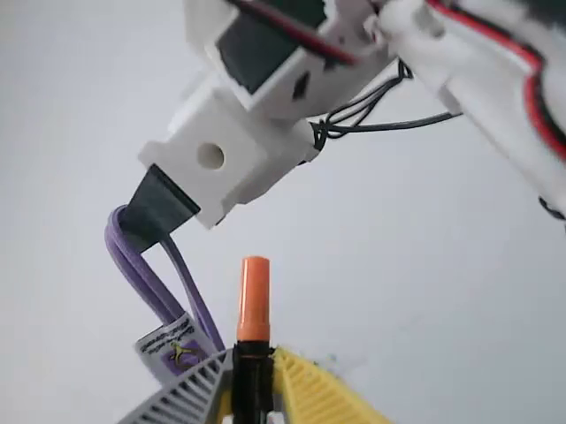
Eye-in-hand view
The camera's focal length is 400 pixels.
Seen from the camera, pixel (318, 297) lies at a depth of 78.7 centimetres.
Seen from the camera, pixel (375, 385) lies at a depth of 74.2 centimetres.
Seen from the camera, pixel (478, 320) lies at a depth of 63.1 centimetres.
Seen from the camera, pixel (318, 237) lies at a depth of 76.8 centimetres.
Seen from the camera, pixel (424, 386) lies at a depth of 68.2 centimetres.
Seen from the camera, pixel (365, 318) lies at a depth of 73.0 centimetres.
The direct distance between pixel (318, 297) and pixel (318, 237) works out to 12.0 centimetres.
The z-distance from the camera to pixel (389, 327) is 70.5 centimetres.
